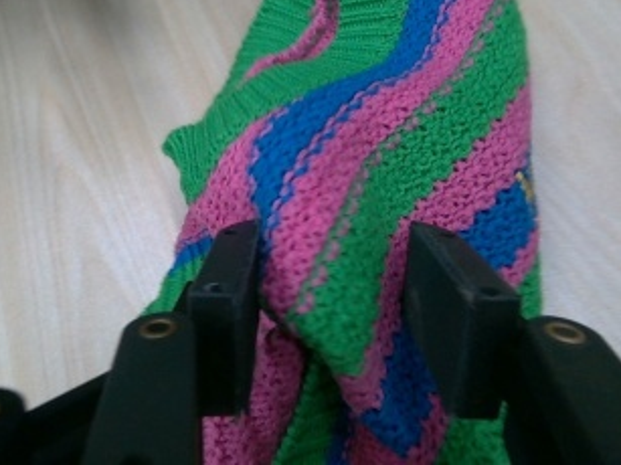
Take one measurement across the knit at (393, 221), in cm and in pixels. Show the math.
Actual size ≈ 9.5 cm
Opposite edges: (185, 221), (535, 221)
Apparent size = 535 - 185 = 350 px
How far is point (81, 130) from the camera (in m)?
0.181
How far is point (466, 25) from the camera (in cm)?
14.2
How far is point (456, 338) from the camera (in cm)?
7.2
